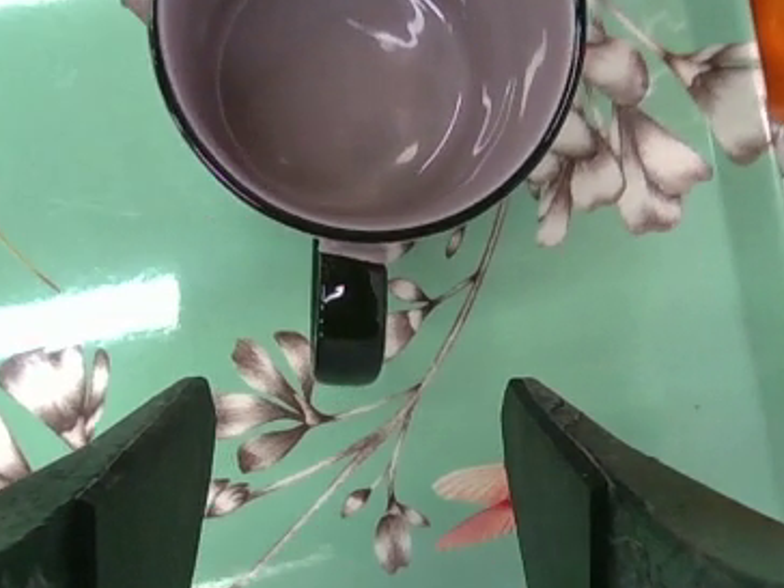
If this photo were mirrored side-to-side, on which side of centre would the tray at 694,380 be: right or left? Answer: left
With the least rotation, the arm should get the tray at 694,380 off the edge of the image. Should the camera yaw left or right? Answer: left
